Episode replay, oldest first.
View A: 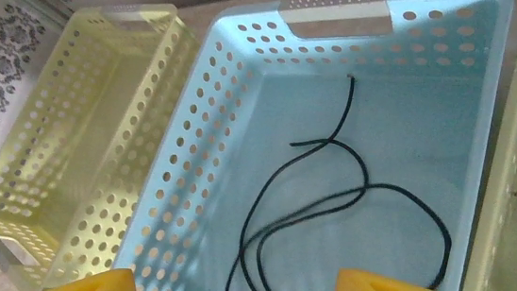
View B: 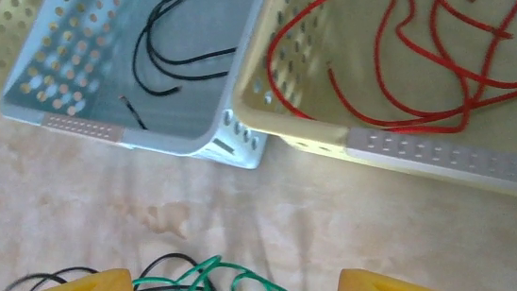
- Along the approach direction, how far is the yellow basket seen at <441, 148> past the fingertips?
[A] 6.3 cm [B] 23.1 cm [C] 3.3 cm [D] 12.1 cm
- A
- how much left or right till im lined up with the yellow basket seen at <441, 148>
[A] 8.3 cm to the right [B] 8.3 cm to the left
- A
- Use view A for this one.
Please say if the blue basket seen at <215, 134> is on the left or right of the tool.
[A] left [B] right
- A
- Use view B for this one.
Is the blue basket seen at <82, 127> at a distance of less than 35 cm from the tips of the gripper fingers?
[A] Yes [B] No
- A
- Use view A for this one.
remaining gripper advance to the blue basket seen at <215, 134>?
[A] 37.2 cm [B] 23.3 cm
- B
